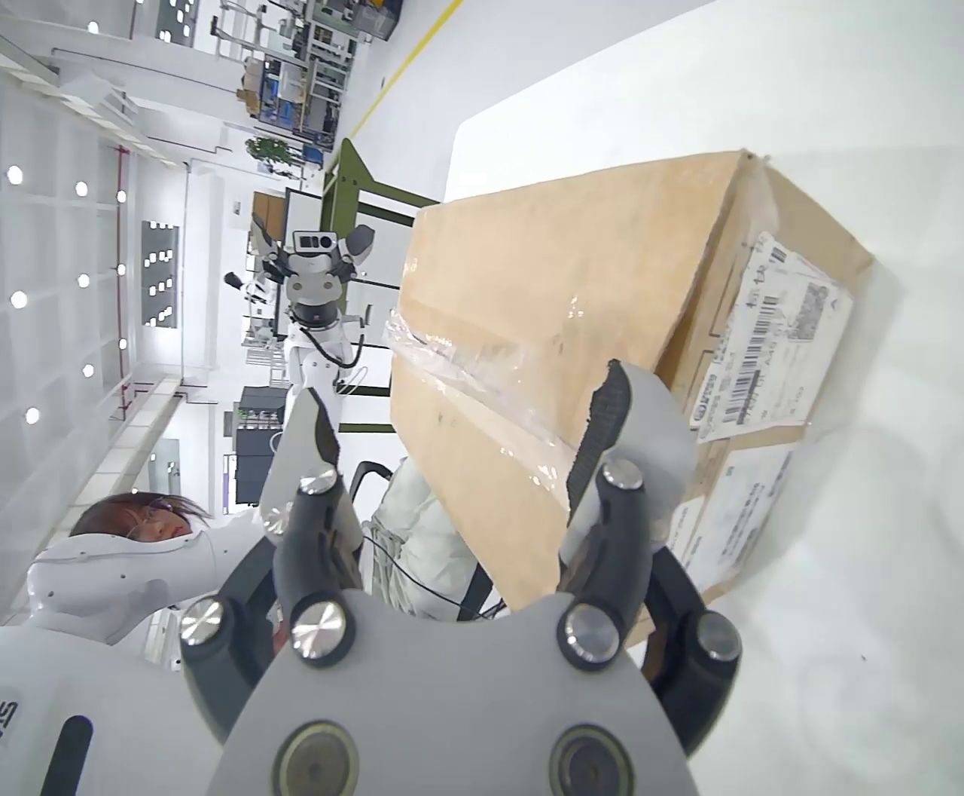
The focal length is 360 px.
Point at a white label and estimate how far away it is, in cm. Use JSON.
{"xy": [788, 319], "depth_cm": 14.4}
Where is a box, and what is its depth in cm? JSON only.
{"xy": [523, 289], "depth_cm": 20.1}
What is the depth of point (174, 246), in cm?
512.5
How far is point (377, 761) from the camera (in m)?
0.041
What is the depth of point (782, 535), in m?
0.218
